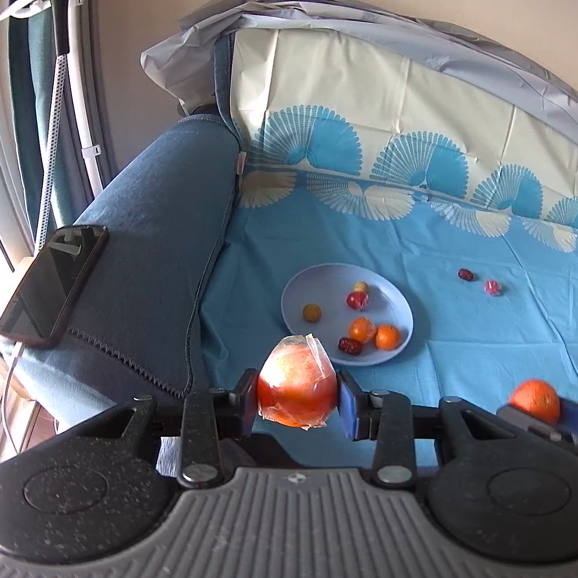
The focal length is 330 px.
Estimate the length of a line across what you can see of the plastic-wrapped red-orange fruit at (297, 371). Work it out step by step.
Real span ~ 3.9 cm
Edges: (297, 336), (297, 427)
Apparent span = 427 - 336 = 91 px
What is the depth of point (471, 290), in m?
0.570
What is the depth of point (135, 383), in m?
0.259
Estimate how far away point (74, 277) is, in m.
0.265
